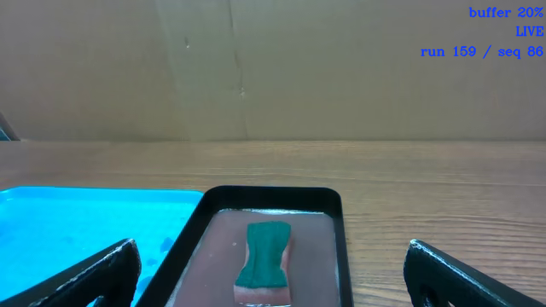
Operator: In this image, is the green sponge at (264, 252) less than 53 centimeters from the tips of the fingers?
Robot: Yes
